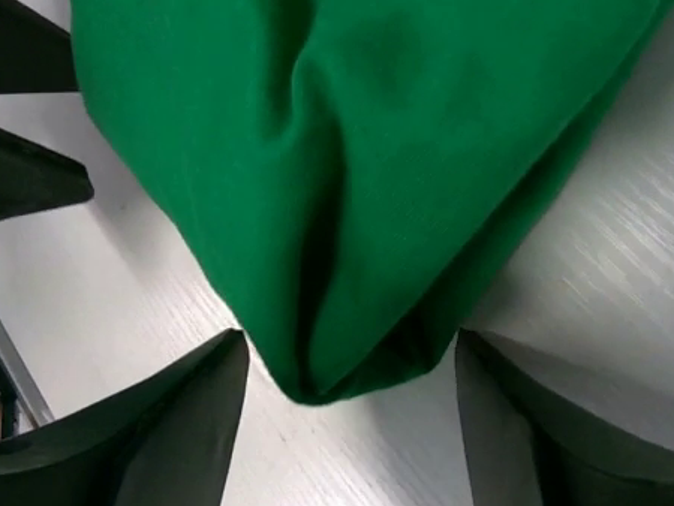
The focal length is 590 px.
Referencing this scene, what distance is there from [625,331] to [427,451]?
2.72 inches

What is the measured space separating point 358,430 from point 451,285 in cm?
7.8

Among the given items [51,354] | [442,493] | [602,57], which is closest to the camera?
[602,57]

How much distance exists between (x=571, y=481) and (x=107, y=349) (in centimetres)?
28.1

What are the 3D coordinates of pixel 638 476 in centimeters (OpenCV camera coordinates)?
(3.2, 2.4, 5.9)

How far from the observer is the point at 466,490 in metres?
0.15

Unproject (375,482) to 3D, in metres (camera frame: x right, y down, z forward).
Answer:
(0.012, 0.072, 0.179)

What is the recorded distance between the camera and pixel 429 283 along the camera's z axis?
10.5cm

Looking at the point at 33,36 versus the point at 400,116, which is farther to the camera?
the point at 33,36

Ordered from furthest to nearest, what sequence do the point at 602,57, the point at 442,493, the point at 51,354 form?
the point at 51,354
the point at 442,493
the point at 602,57

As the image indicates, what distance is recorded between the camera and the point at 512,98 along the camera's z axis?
8.7 centimetres

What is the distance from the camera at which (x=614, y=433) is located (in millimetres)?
81

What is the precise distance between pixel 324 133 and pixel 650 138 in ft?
0.20

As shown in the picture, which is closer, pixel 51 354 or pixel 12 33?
pixel 12 33

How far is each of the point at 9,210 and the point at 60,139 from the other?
0.322ft

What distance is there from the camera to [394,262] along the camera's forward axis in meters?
0.10

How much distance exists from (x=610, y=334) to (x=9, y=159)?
0.18 metres

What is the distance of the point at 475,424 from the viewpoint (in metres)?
0.12

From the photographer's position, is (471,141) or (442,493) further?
(442,493)

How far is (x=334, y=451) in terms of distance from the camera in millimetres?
190

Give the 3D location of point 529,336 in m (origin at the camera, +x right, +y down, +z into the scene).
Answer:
(0.044, 0.019, 0.132)

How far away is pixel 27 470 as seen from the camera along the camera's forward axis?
0.06m

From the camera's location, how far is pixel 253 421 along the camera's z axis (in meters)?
0.22
